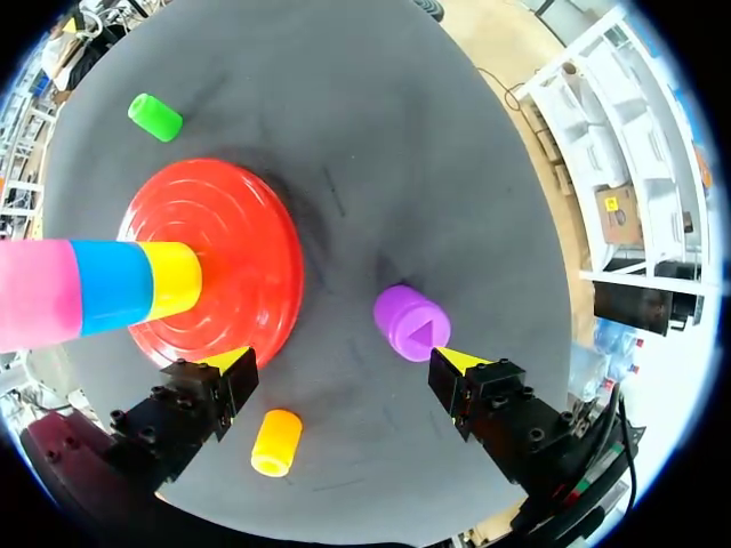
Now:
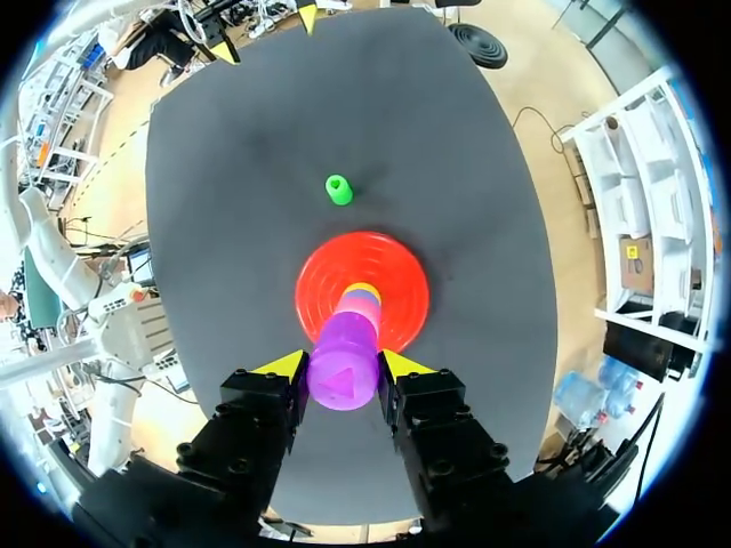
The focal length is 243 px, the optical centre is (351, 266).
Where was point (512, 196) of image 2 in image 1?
[442, 77]
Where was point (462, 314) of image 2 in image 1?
[380, 282]
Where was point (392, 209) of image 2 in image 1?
[230, 123]
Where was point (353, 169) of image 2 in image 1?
[190, 94]
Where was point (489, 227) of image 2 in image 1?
[408, 117]
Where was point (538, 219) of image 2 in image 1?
[498, 109]
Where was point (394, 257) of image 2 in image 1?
[216, 185]
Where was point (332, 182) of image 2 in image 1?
[135, 103]
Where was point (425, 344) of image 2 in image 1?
[315, 349]
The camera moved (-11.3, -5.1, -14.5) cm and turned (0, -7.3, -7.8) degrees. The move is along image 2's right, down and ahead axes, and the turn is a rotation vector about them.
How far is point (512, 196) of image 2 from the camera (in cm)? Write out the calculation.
Same point in image 1: (442, 77)
Lens distortion: too large to triangulate
Estimated depth: about 28.4 cm
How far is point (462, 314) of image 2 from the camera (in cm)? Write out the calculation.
Same point in image 1: (380, 282)
Lens distortion: too large to triangulate
Estimated depth: about 30.1 cm
